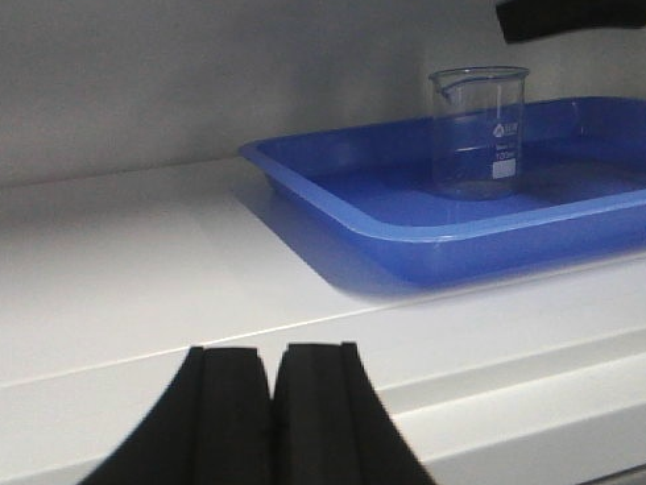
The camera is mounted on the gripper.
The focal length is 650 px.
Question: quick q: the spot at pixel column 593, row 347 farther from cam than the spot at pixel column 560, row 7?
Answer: no

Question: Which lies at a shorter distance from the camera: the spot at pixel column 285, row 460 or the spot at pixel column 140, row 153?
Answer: the spot at pixel column 285, row 460

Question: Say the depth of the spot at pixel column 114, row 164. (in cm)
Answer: 56.6 cm

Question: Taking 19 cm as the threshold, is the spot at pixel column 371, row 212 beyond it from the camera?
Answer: yes

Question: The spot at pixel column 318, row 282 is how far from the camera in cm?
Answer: 29.8 cm

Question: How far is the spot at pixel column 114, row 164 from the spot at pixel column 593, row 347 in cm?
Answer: 44.4 cm

